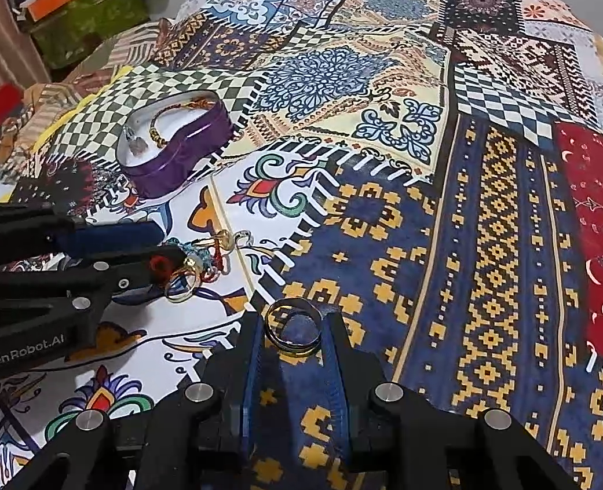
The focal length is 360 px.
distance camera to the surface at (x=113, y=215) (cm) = 25
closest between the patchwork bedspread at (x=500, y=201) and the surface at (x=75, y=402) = surface at (x=75, y=402)
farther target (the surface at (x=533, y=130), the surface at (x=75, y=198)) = surface at (x=75, y=198)
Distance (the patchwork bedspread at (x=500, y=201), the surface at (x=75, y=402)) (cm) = 24
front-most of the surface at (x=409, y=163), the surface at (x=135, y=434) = surface at (x=135, y=434)
